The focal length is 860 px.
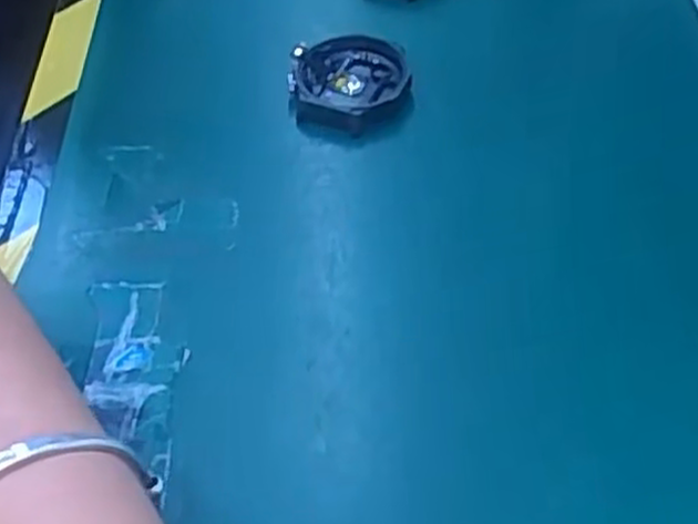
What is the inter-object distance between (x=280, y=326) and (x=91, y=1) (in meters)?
0.215

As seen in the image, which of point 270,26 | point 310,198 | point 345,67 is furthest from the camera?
point 270,26

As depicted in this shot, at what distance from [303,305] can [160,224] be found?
6.8 centimetres

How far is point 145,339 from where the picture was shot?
0.287m

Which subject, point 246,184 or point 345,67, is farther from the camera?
point 345,67

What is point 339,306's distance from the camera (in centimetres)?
29.4

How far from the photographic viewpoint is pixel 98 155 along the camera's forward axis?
34.3cm

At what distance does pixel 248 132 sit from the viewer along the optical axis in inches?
13.96

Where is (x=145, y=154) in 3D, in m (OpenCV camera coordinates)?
(-0.083, -0.044, 0.344)

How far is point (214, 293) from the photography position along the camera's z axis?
29.9cm

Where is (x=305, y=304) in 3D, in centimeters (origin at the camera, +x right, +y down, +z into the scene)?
(-1.5, 1.4, 29.3)

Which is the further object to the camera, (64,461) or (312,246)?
(312,246)

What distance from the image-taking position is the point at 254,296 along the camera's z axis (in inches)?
11.66

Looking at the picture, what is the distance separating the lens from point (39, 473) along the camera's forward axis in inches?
7.08

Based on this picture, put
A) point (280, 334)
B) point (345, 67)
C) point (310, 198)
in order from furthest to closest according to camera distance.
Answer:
point (345, 67)
point (310, 198)
point (280, 334)

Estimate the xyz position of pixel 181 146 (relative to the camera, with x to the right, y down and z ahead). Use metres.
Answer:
(-0.069, -0.048, 0.349)

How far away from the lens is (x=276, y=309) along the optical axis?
0.291m

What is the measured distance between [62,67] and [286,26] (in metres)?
0.121

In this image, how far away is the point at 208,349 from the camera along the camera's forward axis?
11.13 inches

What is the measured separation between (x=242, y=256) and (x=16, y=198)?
0.096m

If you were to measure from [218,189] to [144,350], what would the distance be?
0.074m

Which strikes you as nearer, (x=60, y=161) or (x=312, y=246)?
(x=312, y=246)
